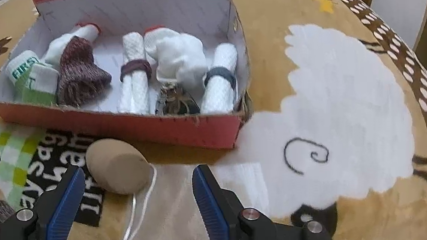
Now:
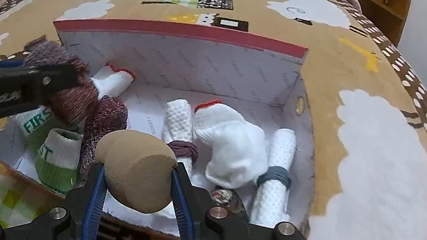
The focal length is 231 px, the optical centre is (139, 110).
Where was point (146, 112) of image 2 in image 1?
[110, 53]
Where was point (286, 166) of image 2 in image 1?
[228, 67]
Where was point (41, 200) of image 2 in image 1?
[28, 132]
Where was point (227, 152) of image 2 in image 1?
[168, 53]
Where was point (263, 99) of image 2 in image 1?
[208, 31]
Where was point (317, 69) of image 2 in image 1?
[267, 12]
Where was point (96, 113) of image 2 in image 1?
[67, 48]
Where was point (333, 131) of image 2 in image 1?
[280, 51]
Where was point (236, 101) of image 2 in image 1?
hidden
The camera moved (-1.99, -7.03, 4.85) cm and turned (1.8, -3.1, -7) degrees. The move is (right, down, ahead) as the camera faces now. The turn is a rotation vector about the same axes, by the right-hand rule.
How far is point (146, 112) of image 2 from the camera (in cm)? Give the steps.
Match in image 1: (110, 53)
Lens distortion: small
Corrected for the turn = (110, 53) rotated by (-1.8, 3.1, 7) degrees = (129, 59)
Shift in y = 59 - 112 = -53 px
Pixels from centre = 59 - 110 = -51 px
Depth = (focal length · move down - pixels from centre · move ahead) / shift = (231 · (-7.03) - (-51) · 4.85) / (-53) = (-1623.93 - (-247.35)) / (-53) = -1376.58 / (-53) = 26.0 cm
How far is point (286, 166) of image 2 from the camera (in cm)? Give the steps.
Match in image 1: (228, 67)
Lens distortion: too large to triangulate
Estimated depth ≈ 16.0 cm
